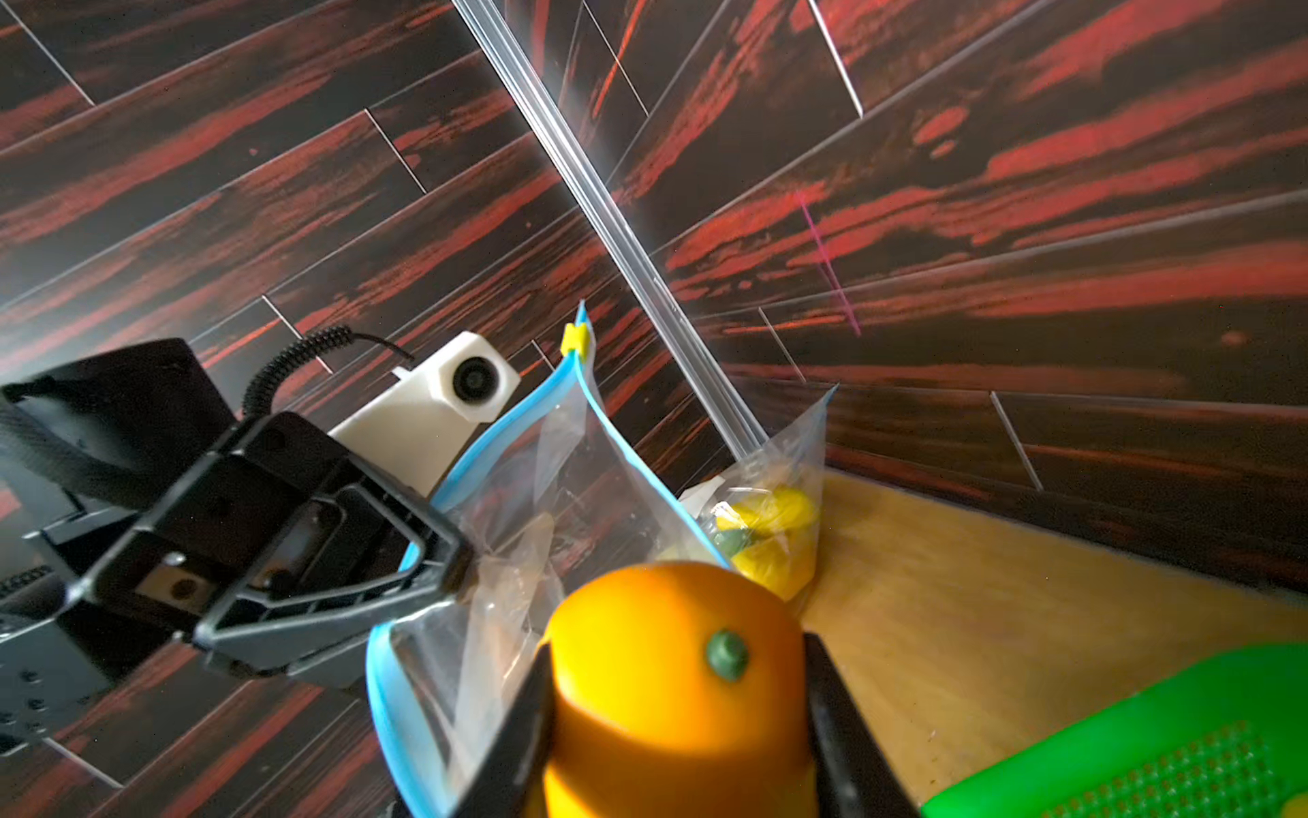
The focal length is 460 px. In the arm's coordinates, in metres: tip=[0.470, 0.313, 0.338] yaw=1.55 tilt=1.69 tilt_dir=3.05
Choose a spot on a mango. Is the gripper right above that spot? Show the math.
Mango: pixel (666, 693)
Where the gripper would land: (665, 666)
Offset right in the image ≈ 0.007 m
Offset up in the image ≈ -0.019 m
Image right, in the arm's axes = (cos(yaw), sin(yaw)) = (cos(1.55), sin(1.55)) = (0.021, 1.000)
Image up, in the arm's axes = (-sin(yaw), cos(yaw)) = (-1.000, 0.021)
Move = offset right × image right + offset up × image up = 0.007 × (0.021, 1.000) + (-0.019) × (-1.000, 0.021) = (0.019, 0.007) m
New position = tip + move = (0.470, 0.313) + (0.019, 0.007) = (0.489, 0.320) m
Distance to move = √(0.019² + 0.007²) = 0.02025 m
Lined up (within 0.02 m)? 0.02025 ≥ 0.02, so no
